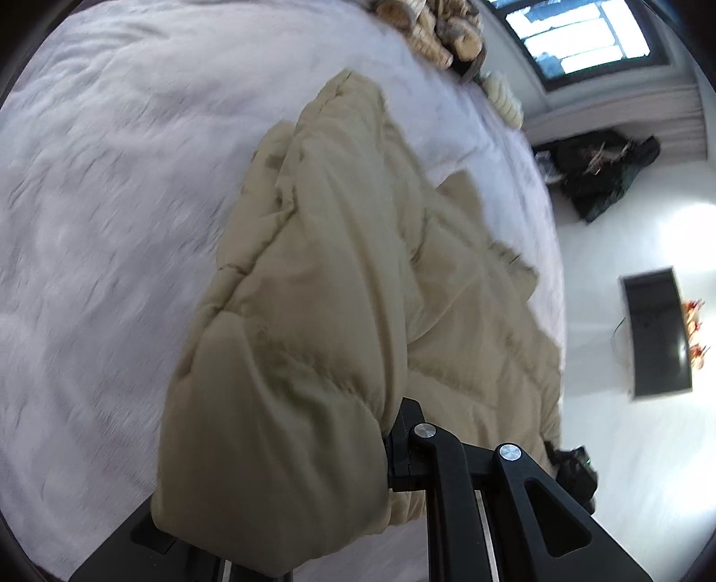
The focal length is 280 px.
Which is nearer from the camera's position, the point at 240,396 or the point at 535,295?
the point at 240,396

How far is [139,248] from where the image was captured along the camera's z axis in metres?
0.120

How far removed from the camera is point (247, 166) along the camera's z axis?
0.580 ft

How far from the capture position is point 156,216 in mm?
129

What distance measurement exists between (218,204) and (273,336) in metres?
0.131

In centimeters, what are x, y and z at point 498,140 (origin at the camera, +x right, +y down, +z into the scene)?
(45.6, -54.2, 70.9)

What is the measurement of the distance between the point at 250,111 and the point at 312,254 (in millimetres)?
203

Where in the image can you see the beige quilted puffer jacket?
(339, 277)

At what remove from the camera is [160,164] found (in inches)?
5.21

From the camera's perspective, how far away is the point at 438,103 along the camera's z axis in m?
0.458

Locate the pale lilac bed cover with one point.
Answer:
(98, 188)

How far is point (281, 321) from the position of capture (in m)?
0.079

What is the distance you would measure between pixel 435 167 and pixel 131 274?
1.306 ft

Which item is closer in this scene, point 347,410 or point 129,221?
point 347,410

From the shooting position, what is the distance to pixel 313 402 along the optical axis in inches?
2.84

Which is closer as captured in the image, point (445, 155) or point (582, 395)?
point (445, 155)

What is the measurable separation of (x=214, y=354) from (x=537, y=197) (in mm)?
1234

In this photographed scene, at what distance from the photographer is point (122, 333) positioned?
4.21 inches

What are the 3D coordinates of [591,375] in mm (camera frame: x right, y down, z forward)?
(1333, 401, 1135)
